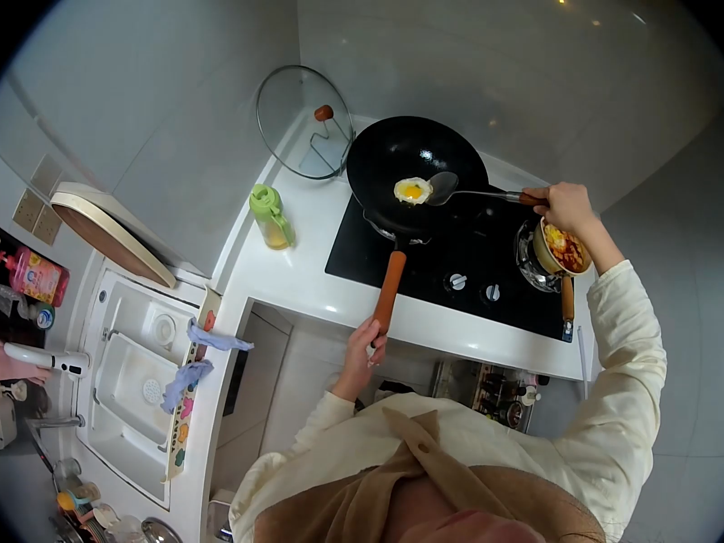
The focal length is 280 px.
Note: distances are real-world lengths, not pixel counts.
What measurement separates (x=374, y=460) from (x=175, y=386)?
43.2 cm

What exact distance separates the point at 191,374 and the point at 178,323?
379mm

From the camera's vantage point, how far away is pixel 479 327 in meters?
0.611

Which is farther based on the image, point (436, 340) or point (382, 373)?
point (382, 373)

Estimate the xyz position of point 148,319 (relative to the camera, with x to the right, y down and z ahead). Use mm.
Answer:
(-716, 146, 721)

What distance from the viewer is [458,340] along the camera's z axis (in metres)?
0.602

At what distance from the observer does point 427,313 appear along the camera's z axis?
24.17 inches

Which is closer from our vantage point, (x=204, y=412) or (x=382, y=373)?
(x=204, y=412)

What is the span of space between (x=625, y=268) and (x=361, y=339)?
0.413m

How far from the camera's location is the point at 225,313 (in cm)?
58.0

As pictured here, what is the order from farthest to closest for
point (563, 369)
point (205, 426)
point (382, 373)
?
point (382, 373) → point (563, 369) → point (205, 426)

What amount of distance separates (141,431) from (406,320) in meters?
0.850

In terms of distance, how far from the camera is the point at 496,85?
711mm

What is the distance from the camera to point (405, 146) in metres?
0.605

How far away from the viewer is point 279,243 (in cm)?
61.8

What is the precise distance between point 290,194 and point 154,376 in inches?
26.86

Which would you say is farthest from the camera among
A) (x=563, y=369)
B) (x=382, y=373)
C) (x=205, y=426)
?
(x=382, y=373)

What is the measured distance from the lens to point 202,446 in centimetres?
46.4

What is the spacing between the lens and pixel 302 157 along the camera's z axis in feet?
2.410

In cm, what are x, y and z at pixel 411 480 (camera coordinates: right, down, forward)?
(4.6, 19.6, 20.6)

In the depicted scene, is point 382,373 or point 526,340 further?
point 382,373

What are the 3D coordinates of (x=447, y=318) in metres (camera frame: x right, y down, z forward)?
(0.198, 0.107, 0.614)

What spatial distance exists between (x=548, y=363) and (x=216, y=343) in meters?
0.820
